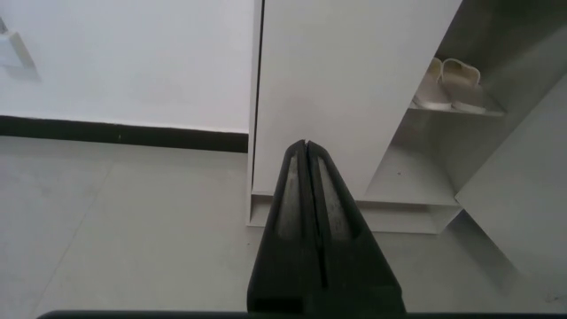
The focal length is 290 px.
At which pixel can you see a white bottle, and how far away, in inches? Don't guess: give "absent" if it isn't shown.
absent
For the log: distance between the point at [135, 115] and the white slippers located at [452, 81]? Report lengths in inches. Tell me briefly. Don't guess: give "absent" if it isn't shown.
It comes to 30.0 in.
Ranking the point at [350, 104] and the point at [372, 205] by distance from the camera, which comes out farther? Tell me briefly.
The point at [372, 205] is further away.
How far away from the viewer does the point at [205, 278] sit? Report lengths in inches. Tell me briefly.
Around 23.7 in.
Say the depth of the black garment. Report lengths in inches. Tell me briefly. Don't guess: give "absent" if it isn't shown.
absent
